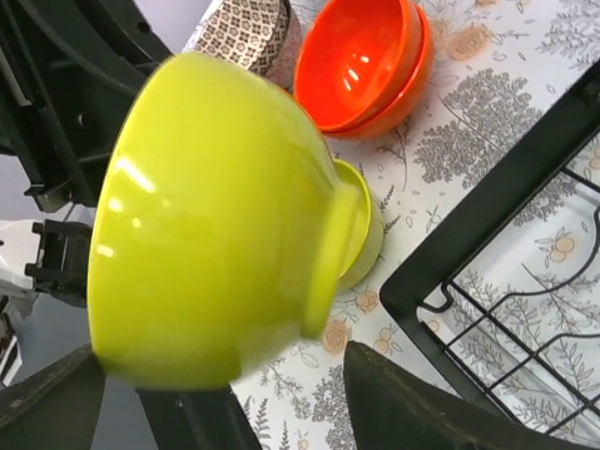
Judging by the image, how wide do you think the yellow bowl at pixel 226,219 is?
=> 65 mm
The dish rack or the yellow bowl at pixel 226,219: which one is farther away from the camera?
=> the dish rack
